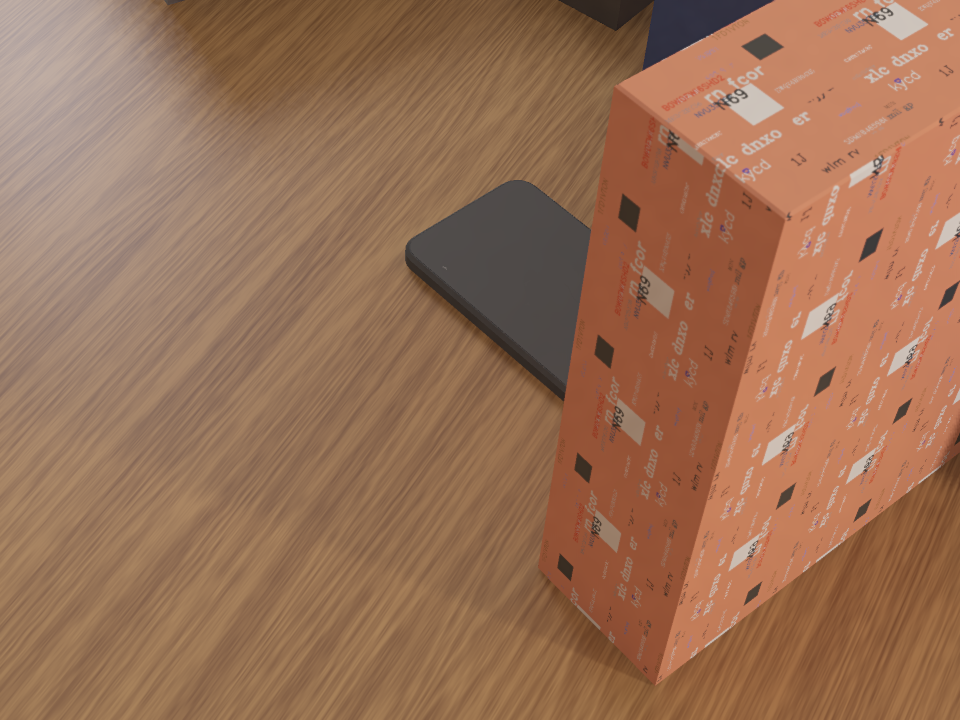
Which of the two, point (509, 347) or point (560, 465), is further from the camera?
point (509, 347)

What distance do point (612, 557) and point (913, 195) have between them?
0.164 metres

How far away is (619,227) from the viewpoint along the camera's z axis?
0.456m

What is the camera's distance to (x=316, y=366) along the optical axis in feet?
2.129

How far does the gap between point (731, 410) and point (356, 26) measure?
1.274 ft

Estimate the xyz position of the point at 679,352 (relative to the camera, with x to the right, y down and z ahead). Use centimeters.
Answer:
(5.4, -0.2, 46.2)

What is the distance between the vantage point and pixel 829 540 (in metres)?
0.597

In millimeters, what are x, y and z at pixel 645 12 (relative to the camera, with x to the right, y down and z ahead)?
(78, -165, 803)

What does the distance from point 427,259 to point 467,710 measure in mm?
197

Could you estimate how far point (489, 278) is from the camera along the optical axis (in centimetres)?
67.3

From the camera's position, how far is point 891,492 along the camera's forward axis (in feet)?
2.007

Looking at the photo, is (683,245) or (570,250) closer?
(683,245)

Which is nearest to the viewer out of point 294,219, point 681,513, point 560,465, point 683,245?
point 683,245

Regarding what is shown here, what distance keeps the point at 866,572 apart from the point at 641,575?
0.108m

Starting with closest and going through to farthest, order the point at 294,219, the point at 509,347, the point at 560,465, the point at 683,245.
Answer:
the point at 683,245 → the point at 560,465 → the point at 509,347 → the point at 294,219

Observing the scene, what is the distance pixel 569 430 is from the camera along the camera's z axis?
530mm

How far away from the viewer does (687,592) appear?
527mm

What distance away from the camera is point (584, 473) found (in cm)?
53.6

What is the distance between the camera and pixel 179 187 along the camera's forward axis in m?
0.707

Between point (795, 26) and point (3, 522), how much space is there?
32.4 centimetres

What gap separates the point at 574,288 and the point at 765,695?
0.185m

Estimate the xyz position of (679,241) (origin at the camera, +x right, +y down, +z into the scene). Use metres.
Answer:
(0.051, -0.031, 0.438)
